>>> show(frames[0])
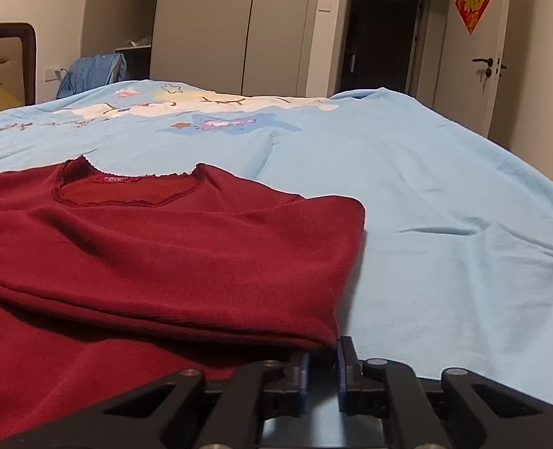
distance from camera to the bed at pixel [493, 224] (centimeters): 26.9
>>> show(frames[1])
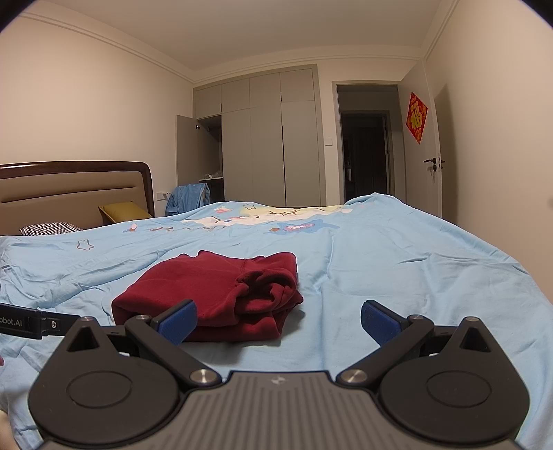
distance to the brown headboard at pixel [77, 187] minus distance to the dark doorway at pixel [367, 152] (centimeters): -275.3
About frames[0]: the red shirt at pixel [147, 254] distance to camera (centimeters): 20.4
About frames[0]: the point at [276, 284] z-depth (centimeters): 17.4
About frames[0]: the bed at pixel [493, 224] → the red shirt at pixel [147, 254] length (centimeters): 26.5
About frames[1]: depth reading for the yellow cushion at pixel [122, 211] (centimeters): 176.5
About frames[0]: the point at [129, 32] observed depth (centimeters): 291.8
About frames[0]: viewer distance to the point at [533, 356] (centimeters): 14.9
